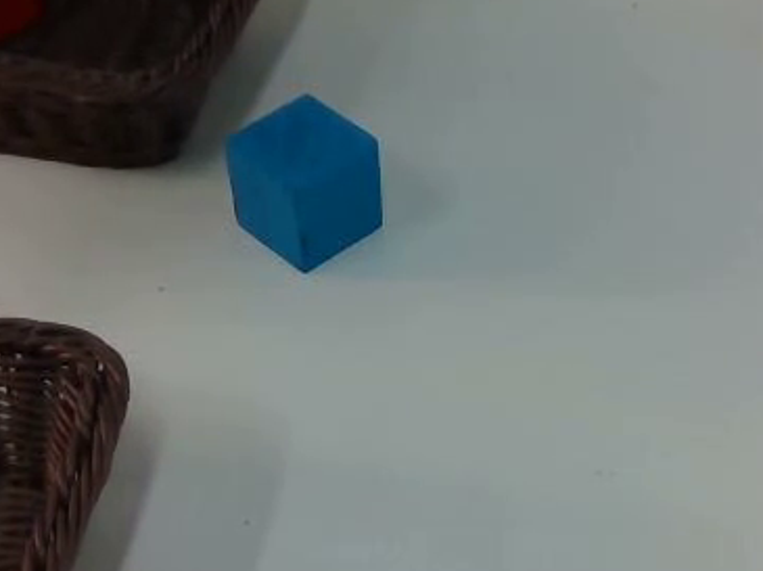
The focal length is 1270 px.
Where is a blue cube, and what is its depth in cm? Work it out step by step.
Location: (304, 180)
Edges: (268, 116), (347, 247)
Apparent span = sqrt((347 - 268)^2 + (247 - 116)^2) = 153 px
Real span ≈ 6.6 cm
Depth = focal length * real span / apparent span = 1270 * 6.6 / 153 = 54.8 cm
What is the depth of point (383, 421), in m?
0.514
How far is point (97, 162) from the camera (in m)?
0.618
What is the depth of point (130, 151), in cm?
60.6
